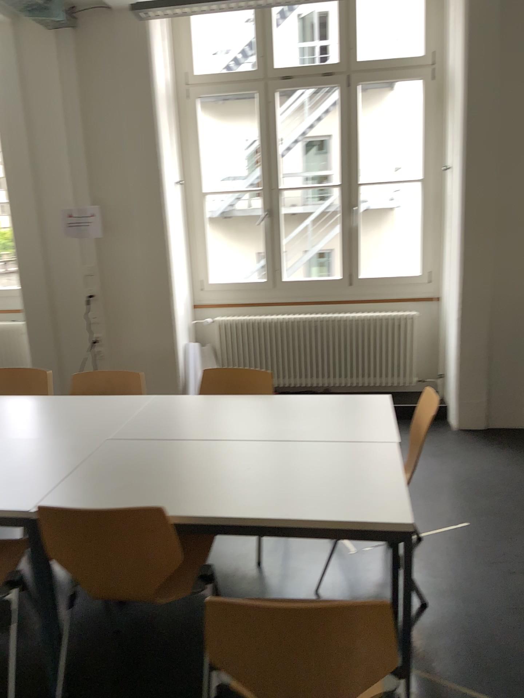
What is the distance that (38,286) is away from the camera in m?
4.47

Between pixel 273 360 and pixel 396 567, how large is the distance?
10.9 feet

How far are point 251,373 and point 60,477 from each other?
4.24ft

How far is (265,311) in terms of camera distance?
481cm

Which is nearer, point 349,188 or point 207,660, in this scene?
point 207,660

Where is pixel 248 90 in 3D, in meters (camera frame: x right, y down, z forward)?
(-0.10, -1.95, 4.51)

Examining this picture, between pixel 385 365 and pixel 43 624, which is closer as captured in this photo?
pixel 43 624

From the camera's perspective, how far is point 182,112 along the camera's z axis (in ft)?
14.8

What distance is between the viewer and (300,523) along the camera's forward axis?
5.61 ft

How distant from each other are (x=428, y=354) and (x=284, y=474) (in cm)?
306

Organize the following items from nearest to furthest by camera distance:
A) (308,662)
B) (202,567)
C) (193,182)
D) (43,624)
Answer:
(308,662), (202,567), (43,624), (193,182)

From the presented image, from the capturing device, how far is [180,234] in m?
4.55

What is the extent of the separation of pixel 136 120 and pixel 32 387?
2.07 metres

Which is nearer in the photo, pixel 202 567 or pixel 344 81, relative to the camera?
pixel 202 567

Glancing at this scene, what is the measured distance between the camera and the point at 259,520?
1.74 meters

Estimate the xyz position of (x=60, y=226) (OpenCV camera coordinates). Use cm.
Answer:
(-152, -87, 438)

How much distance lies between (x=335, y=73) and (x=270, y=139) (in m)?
0.68

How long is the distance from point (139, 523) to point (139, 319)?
2871 millimetres

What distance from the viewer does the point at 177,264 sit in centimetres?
448

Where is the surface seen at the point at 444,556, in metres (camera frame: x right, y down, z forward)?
(0.86, 1.01, 2.72)

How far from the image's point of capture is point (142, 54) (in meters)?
4.02

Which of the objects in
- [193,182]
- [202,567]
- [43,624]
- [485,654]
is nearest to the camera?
[202,567]

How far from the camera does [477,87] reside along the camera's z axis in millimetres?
3777
